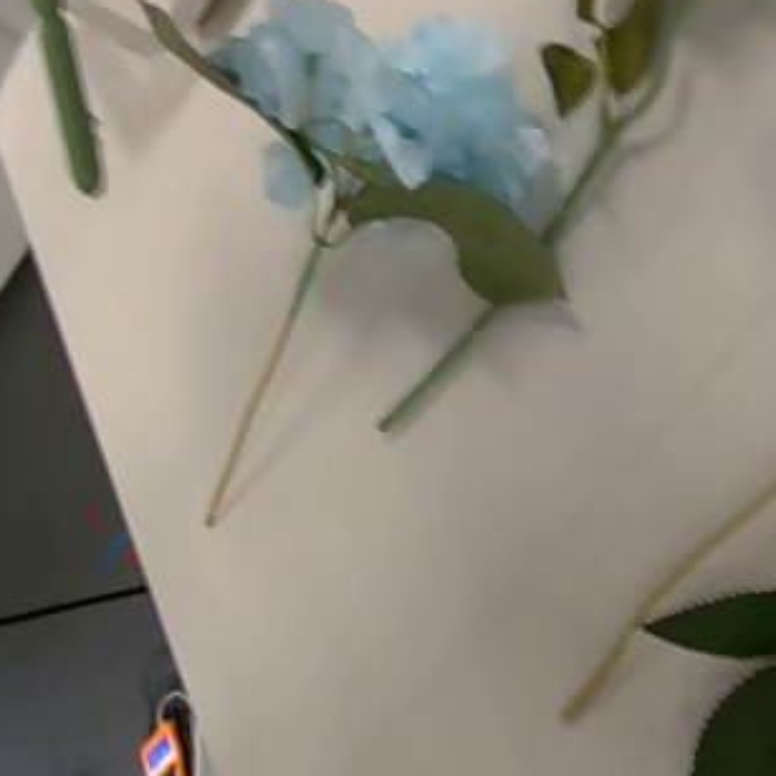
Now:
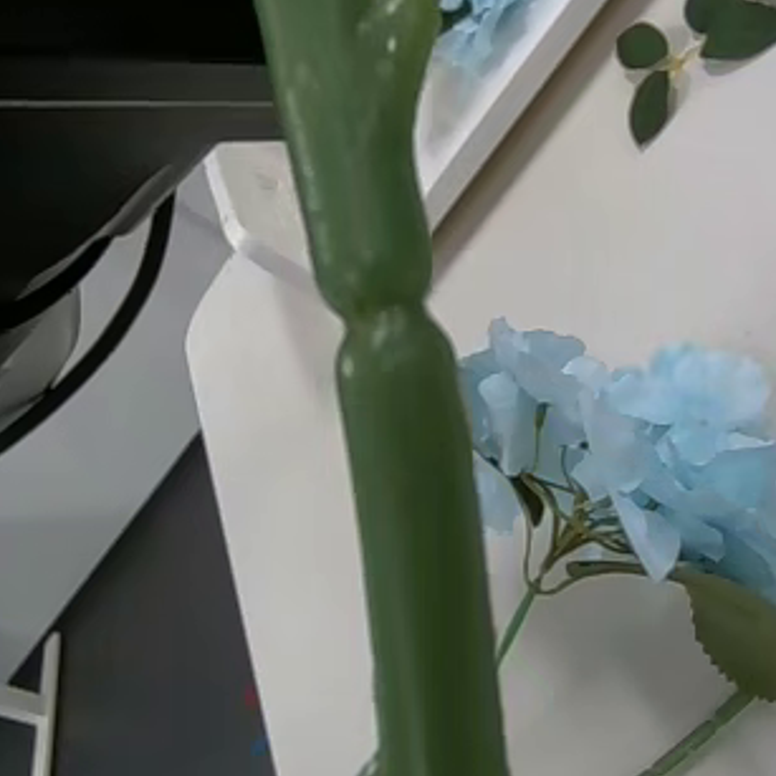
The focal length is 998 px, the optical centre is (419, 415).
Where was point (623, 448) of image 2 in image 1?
[377, 77]
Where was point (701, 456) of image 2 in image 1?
[447, 92]
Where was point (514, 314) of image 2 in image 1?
hidden
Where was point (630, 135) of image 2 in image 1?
out of view
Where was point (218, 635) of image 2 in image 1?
[58, 459]
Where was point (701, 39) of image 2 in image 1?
out of view
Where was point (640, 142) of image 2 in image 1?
out of view
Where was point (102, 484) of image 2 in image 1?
out of view
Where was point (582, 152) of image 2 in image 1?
out of view
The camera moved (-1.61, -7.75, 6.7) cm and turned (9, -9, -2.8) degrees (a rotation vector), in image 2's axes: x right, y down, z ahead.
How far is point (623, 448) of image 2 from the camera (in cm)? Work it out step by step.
In image 1: (377, 77)
Lens distortion: small
Corrected for the turn = (377, 77) rotated by (-9, 9, 2.8) degrees = (545, 245)
Shift in y = 245 - 448 = -203 px
Pixels from centre = 245 - 415 = -170 px
Depth = (focal length × move down - pixels from centre × move ahead) / shift = (998 × (-7.75) - (-170) × 6.7) / (-203) = (-7734.5 - (-1139)) / (-203) = -6595.5 / (-203) = 32.5 cm
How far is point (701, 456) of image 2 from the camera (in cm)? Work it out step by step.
In image 1: (447, 92)
Lens distortion: small
Corrected for the turn = (447, 92) rotated by (-9, 9, 2.8) degrees = (614, 260)
Shift in y = 260 - 456 = -196 px
Pixels from centre = 260 - 415 = -155 px
Depth = (focal length × move down - pixels from centre × move ahead) / shift = (998 × (-7.75) - (-155) × 6.7) / (-196) = (-7734.5 - (-1038.5)) / (-196) = -6696 / (-196) = 34.2 cm
